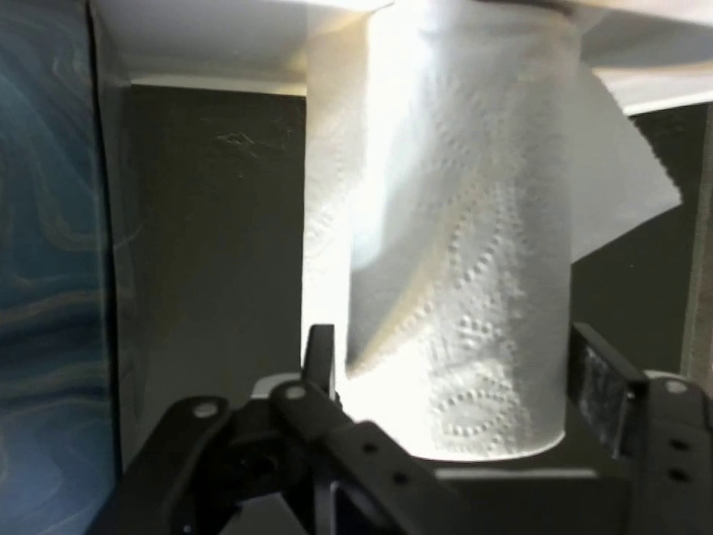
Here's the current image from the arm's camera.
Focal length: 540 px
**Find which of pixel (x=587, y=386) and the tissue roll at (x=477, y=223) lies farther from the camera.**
Pixel (x=587, y=386).

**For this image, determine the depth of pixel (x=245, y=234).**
27.5 centimeters.

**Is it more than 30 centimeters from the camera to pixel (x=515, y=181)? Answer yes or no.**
No.

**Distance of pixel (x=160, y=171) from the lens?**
25.8 centimeters.

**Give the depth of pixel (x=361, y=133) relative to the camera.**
14.9 centimeters.

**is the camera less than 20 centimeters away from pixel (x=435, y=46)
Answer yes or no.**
Yes.

